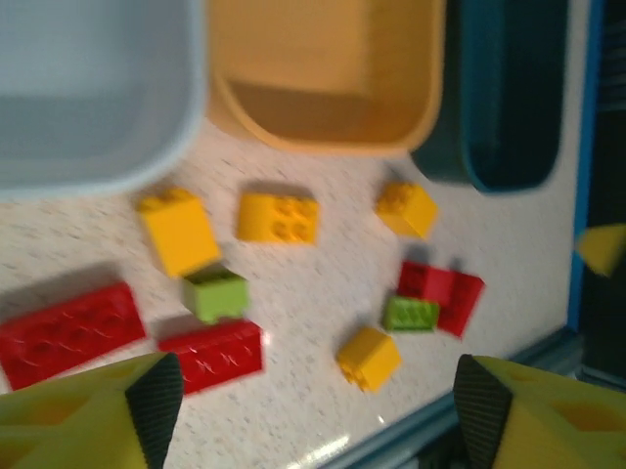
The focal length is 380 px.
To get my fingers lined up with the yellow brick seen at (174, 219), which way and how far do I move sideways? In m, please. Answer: 0.077 left
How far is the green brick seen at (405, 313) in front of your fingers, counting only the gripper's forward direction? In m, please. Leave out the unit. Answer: 0.211
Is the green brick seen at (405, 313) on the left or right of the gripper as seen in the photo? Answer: right
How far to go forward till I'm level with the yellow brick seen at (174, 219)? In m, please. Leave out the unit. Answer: 0.116
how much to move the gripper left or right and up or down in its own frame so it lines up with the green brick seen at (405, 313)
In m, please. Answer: 0.079 right; 0.150 down
